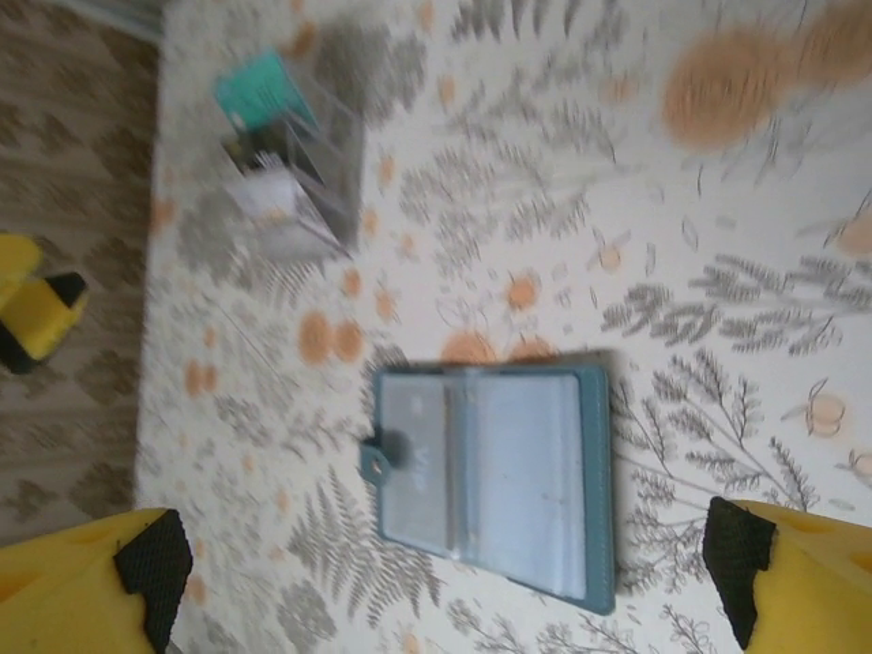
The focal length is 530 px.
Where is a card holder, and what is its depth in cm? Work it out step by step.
Position in the image: (485, 462)
Opposite edges: (484, 370), (488, 568)
Size in the image = sqrt((488 - 484)^2 + (568 - 370)^2) = 198 px
Actual size: about 9.8 cm
Distance = focal length * actual size / size in the image = 530 * 9.8 / 198 = 26.2 cm
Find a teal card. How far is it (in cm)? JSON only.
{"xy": [259, 91], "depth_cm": 34.5}
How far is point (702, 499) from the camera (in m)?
0.21
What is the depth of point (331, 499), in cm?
36.8
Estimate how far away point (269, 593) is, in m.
0.42
